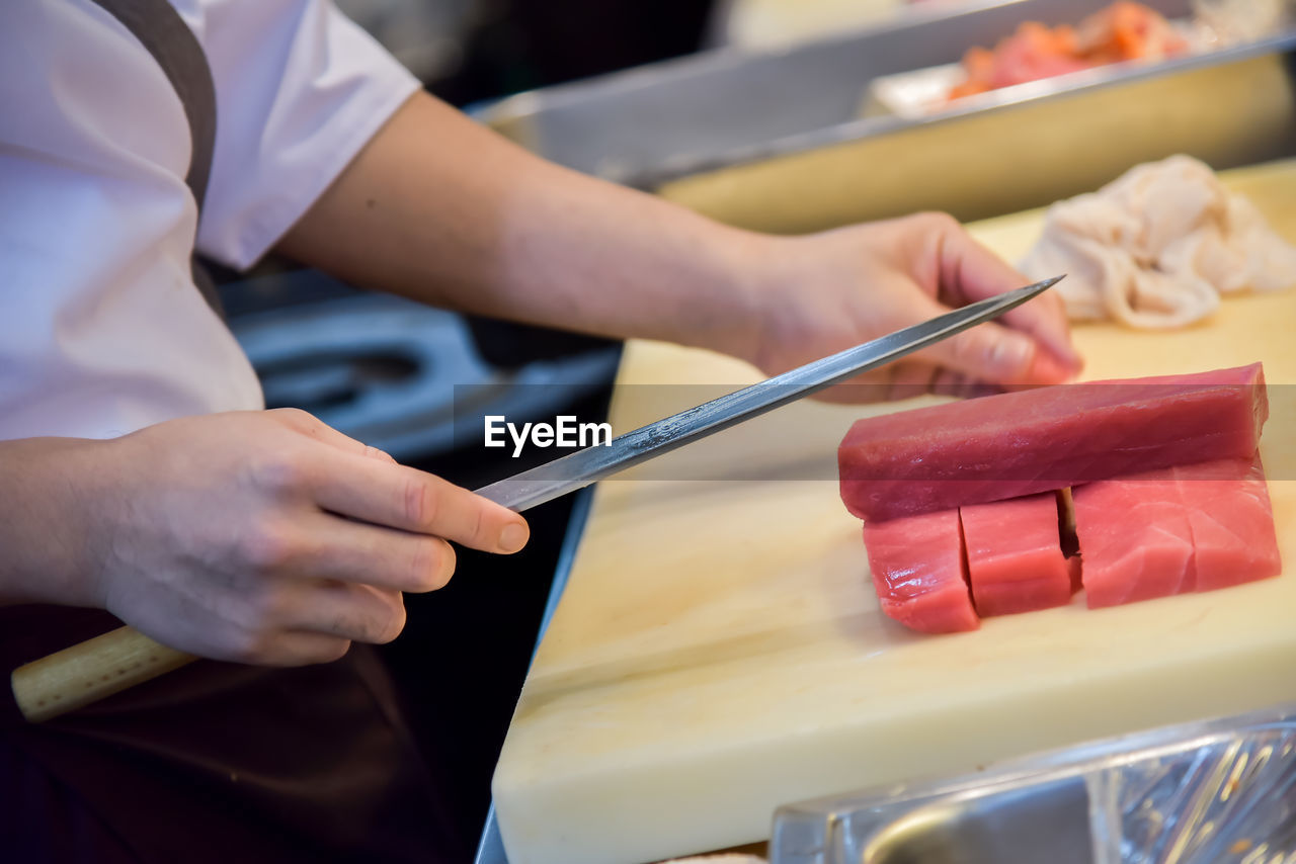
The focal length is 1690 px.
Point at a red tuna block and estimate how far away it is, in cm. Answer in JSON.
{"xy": [1047, 440], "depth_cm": 61.9}
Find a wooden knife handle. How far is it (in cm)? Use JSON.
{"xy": [91, 673], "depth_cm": 59.4}
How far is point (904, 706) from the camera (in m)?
0.578
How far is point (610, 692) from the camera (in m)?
0.625
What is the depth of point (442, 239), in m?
0.795
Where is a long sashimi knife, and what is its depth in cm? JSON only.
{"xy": [516, 494], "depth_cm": 60.7}
